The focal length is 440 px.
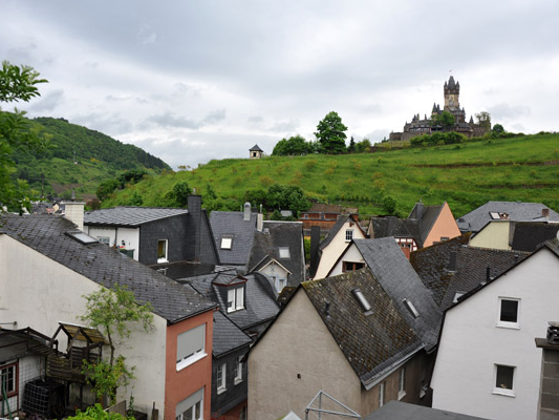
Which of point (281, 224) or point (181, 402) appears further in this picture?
point (281, 224)

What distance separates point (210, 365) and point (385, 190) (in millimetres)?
66923

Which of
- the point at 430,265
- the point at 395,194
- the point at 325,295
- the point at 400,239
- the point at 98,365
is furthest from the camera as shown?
the point at 395,194

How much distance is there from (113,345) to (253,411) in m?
5.52

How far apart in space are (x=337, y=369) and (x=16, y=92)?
11.8m

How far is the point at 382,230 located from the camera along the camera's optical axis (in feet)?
165

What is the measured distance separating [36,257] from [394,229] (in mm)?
41202

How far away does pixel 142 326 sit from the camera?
13.4m

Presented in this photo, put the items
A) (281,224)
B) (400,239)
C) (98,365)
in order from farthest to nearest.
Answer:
(400,239) → (281,224) → (98,365)

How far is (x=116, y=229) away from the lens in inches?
982

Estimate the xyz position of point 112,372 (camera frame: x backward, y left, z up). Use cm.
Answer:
(-1286, 479, -466)

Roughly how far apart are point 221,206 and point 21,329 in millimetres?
50293

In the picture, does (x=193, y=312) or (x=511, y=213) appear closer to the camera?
(x=193, y=312)

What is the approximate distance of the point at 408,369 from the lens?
1694 cm

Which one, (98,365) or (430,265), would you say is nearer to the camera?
(98,365)

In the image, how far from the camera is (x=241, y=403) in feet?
59.2

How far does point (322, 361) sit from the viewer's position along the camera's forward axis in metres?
14.5

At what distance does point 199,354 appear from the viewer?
49.0ft

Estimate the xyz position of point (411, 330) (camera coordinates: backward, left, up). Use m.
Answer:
(-17.88, -5.33, -4.85)

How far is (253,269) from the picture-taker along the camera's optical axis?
33.2 meters

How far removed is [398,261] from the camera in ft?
72.8

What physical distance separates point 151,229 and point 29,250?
35.1 ft

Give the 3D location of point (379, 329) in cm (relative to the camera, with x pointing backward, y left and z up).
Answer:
(-1633, -367, -438)
